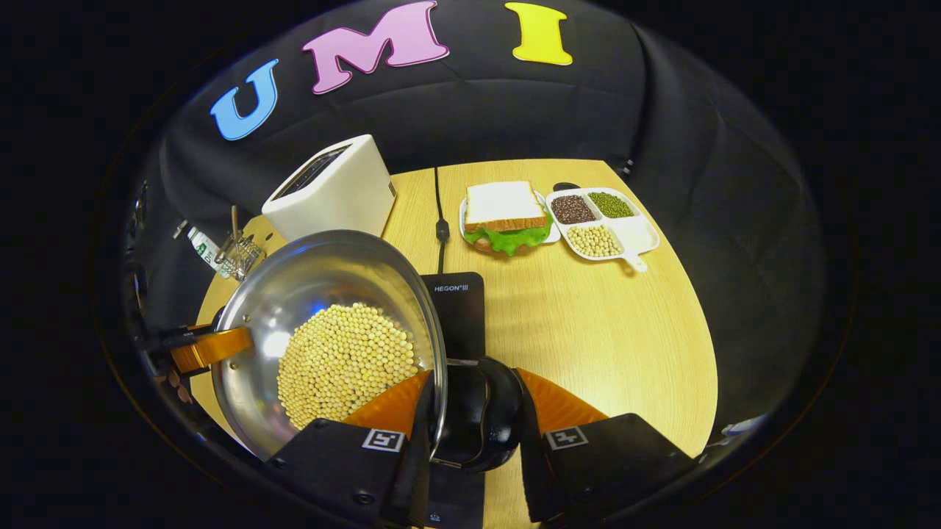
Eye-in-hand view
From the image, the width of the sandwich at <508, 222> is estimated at 107 millimeters.
